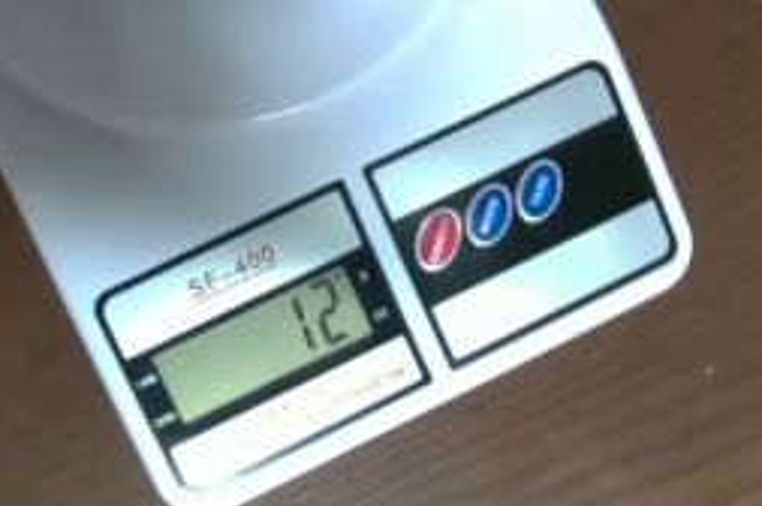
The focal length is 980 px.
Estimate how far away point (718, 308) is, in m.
0.267
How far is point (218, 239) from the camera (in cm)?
23.7
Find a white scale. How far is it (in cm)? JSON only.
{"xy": [332, 164], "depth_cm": 23.9}
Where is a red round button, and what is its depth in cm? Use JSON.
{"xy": [438, 236], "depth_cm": 24.4}
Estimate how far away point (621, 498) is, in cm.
26.3
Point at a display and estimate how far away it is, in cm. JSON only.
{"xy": [305, 326], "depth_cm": 24.1}
